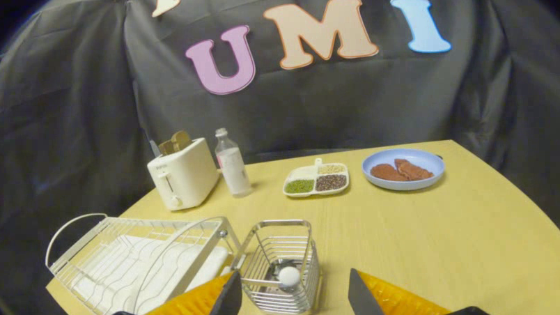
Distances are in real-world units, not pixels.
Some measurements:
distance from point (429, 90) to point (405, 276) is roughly 669 mm
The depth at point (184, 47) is 804 mm.
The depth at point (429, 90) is 611 mm.
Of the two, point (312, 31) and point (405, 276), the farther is point (312, 31).
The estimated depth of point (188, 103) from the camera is 888 mm.
